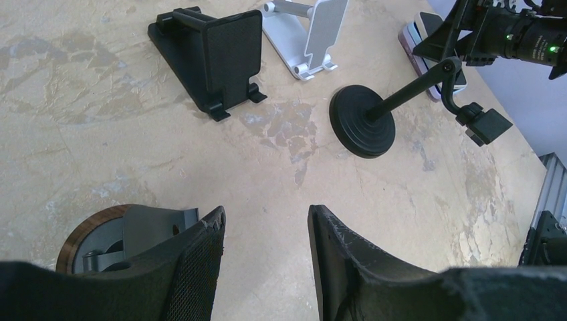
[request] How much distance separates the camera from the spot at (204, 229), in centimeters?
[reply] 11.2 cm.
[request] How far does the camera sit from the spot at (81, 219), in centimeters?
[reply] 23.7 cm.
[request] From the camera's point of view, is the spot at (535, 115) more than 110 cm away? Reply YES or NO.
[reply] NO.
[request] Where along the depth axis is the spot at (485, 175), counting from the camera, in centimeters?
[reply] 54.0 cm.
